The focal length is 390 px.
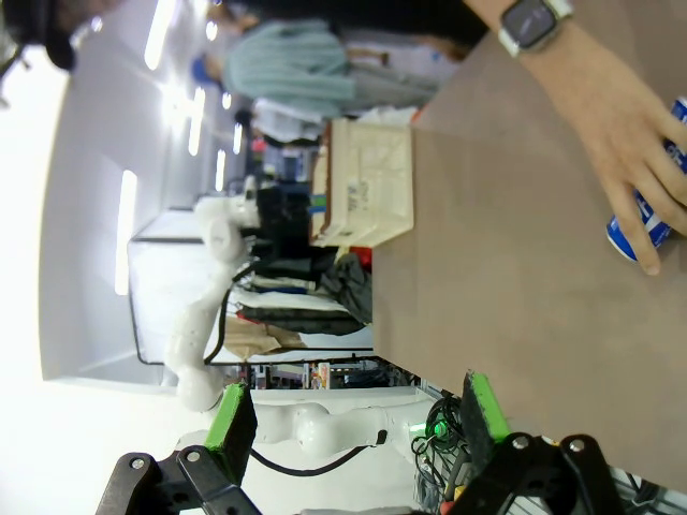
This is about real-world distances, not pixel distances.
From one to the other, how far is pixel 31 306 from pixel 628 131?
242.8cm

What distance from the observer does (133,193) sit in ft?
9.882

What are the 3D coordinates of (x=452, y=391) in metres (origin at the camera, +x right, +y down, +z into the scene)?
(0.197, 0.228, 0.670)

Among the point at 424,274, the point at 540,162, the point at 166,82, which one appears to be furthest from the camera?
the point at 166,82

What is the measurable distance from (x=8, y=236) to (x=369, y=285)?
2.060 meters

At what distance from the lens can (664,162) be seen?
8.16 inches

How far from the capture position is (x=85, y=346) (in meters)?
2.143

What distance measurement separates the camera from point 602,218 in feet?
1.127

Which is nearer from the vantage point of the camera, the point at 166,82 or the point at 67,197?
the point at 67,197

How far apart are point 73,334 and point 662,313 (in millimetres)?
2685

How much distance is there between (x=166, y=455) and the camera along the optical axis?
167.9 cm

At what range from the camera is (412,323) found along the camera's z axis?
0.882m

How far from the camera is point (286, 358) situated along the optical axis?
2140 mm

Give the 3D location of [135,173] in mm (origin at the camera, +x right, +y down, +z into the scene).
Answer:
(-1831, -813, 3074)

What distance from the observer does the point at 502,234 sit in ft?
1.769

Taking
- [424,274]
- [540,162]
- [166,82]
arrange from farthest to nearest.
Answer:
[166,82]
[424,274]
[540,162]

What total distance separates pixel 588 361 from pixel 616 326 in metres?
0.055

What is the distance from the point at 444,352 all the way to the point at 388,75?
157.2 centimetres

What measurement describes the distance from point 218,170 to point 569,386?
4.644m

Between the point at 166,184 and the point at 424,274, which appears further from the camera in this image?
the point at 166,184

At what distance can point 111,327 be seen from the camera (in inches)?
97.35

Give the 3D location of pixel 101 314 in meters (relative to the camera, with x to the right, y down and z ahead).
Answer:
(-1.701, 0.348, 2.392)

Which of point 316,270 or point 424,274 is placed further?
point 316,270
